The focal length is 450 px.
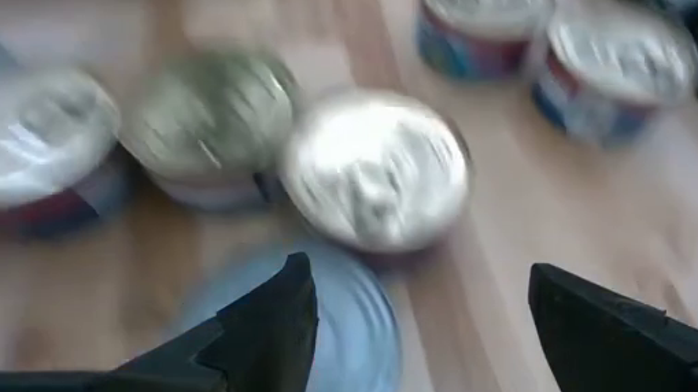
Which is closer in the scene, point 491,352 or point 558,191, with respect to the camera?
point 491,352

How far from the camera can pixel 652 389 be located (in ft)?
0.199

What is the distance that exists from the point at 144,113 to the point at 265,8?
0.153 m

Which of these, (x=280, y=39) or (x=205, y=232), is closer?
(x=205, y=232)

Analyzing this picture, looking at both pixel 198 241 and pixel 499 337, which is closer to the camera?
pixel 499 337

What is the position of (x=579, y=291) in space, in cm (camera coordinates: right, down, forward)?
(4.5, 1.9, 8.2)

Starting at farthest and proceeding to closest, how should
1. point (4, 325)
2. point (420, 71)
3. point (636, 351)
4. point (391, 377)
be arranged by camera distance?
point (420, 71), point (4, 325), point (391, 377), point (636, 351)

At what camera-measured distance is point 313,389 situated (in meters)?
0.159

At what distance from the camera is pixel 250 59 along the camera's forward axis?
0.239m

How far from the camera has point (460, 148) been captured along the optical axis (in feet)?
0.667

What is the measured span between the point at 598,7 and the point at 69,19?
0.353 meters

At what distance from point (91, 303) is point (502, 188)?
0.211 meters

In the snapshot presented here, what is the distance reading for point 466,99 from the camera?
280 millimetres

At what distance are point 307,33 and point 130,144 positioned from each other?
0.513 feet

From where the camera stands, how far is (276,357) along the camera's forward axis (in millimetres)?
80

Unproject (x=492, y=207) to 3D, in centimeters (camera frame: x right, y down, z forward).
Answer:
(7.8, 0.6, 23.4)

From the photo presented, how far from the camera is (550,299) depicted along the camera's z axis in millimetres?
91

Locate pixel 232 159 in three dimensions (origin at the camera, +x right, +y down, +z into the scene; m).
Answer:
(-0.052, -0.016, 0.208)

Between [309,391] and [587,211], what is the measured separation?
0.564ft

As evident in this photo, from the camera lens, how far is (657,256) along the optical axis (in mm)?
215

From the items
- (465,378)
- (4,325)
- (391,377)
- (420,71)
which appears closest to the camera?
(391,377)

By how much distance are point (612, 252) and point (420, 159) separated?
0.373 ft

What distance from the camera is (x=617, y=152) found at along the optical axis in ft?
0.832
